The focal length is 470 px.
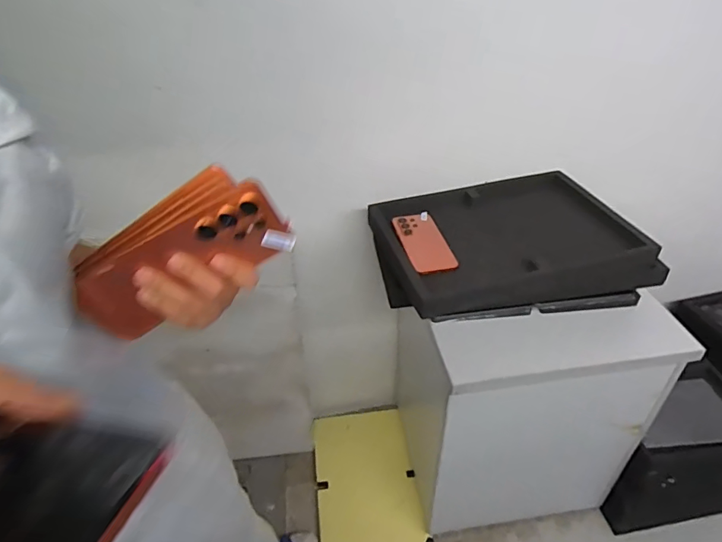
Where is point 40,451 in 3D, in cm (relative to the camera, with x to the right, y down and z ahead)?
(-25.5, 14.3, 38.1)

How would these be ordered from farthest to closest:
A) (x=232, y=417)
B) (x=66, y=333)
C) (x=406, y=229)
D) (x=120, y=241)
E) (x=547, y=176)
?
(x=232, y=417)
(x=547, y=176)
(x=406, y=229)
(x=120, y=241)
(x=66, y=333)

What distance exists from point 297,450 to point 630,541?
33.48 inches

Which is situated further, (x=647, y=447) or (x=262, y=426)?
(x=262, y=426)

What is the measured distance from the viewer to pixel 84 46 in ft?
1.451

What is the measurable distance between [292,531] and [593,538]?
72.7cm

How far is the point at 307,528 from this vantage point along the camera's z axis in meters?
1.217

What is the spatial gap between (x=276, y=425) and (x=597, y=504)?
0.822 m

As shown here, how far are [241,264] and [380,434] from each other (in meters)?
1.077

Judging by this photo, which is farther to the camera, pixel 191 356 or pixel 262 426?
pixel 262 426

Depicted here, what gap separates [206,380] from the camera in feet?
3.685

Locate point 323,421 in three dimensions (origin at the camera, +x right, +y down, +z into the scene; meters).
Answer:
(-0.111, 0.439, 1.399)

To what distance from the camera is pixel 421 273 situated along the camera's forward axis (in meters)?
0.767

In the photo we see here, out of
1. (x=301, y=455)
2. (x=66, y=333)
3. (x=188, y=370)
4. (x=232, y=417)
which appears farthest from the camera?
(x=301, y=455)

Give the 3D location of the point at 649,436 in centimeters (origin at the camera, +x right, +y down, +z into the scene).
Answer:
(61.4, 35.1, 102.4)

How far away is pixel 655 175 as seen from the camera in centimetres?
147.4

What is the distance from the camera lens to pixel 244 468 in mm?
1318

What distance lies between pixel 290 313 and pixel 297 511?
0.537m

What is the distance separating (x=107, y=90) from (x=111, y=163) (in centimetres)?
7.6

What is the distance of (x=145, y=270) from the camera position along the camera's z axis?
1.283ft

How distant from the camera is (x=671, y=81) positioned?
1.446 m

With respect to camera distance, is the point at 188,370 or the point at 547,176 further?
the point at 188,370

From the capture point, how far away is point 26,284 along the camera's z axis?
304 mm
